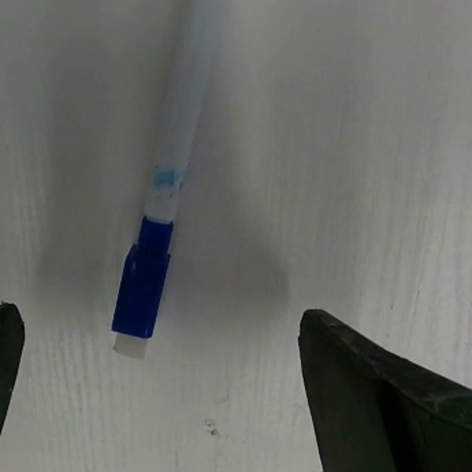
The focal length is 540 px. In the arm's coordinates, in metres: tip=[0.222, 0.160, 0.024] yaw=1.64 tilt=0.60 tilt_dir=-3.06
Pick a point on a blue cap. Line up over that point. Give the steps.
Blue cap: at (140, 285)
Spot straight below the gripper: (158, 312)
Gap right in the image ≈ -0.005 m
Gap up in the image ≈ 0.009 m
Image right, in the arm's axes = (cos(yaw), sin(yaw)) = (cos(1.64), sin(1.64)) = (-0.069, 0.998)
Image up, in the arm's axes = (-sin(yaw), cos(yaw)) = (-0.998, -0.069)
Move = gap right * image right + gap up * image up = -0.005 * (-0.069, 0.998) + 0.009 * (-0.998, -0.069) = (-0.009, -0.006) m
Target = tip + move = (0.222, 0.160) + (-0.009, -0.006) = (0.213, 0.154) m
Distance to move = sqrt((-0.009)^2 + (-0.006)^2) = 0.011 m
Already lined up (within 0.02 m)? 0.011 < 0.02, so yes
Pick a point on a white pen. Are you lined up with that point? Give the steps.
White pen: at (185, 104)
Spot straight below the gripper: (158, 312)
Gap right in the image ≈ 0.007 m
Gap up in the image ≈ 0.058 m
Image right, in the arm's axes = (cos(yaw), sin(yaw)) = (cos(1.64), sin(1.64)) = (-0.069, 0.998)
Image up, in the arm's axes = (-sin(yaw), cos(yaw)) = (-0.998, -0.069)
Move = gap right * image right + gap up * image up = 0.007 * (-0.069, 0.998) + 0.058 * (-0.998, -0.069) = (-0.058, 0.003) m
Target = tip + move = (0.222, 0.160) + (-0.058, 0.003) = (0.164, 0.163) m
Distance to move = sqrt((-0.058)^2 + 0.003^2) = 0.058 m
Lined up (within 0.02 m)? 0.058 >= 0.02, so no
